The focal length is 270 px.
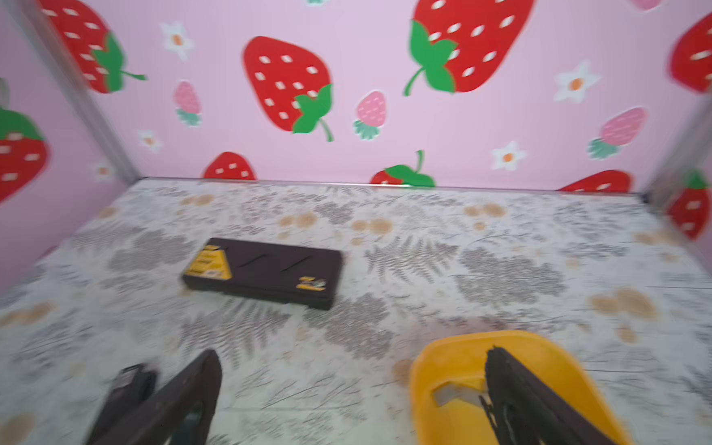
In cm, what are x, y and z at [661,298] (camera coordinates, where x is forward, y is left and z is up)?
(37.4, -41.1, -9.5)

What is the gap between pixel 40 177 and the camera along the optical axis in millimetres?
555

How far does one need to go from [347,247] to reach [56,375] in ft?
1.375

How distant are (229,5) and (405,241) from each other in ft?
1.634

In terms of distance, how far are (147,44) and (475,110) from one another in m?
0.655

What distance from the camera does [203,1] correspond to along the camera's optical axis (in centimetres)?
46.4

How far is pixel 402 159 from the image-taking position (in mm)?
588

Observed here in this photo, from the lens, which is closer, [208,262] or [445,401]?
[445,401]

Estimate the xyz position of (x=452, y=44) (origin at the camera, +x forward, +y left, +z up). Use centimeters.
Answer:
(44.7, -16.2, 28.0)

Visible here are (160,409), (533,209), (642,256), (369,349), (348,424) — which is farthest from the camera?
(533,209)

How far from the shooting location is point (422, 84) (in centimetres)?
49.0

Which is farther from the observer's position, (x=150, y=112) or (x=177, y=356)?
(x=150, y=112)

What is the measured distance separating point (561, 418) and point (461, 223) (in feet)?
1.515

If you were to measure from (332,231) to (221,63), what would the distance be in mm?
384

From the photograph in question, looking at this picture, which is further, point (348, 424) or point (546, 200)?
point (546, 200)

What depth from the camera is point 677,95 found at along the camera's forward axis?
438 mm

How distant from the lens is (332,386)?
0.327 m

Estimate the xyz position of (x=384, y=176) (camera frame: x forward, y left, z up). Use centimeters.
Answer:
(62.2, -6.6, 9.9)

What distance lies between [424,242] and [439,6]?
0.357 m

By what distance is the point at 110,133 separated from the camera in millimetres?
658

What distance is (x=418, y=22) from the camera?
0.435 meters

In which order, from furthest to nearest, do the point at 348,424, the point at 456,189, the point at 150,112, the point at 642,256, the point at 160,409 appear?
1. the point at 150,112
2. the point at 456,189
3. the point at 642,256
4. the point at 348,424
5. the point at 160,409

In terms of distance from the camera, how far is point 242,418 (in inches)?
12.22
